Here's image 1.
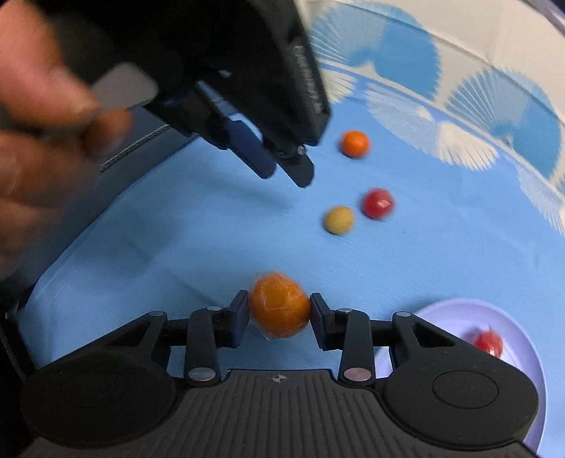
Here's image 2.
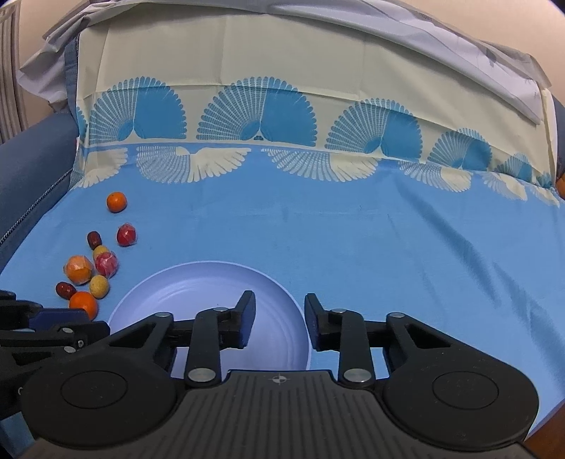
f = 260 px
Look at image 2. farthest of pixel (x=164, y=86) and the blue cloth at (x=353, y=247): pixel (x=164, y=86)
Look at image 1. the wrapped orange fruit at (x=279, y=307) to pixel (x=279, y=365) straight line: 6.2 cm
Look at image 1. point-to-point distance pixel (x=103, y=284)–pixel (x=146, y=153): 16.1 cm
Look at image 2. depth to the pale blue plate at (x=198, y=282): 29.2 cm
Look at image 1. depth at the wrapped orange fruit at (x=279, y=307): 12.6 cm
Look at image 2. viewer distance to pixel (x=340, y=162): 57.4 cm
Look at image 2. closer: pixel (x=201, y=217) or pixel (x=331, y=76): pixel (x=201, y=217)
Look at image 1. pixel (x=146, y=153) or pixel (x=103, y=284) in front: pixel (x=103, y=284)
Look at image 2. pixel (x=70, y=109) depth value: 48.2 cm
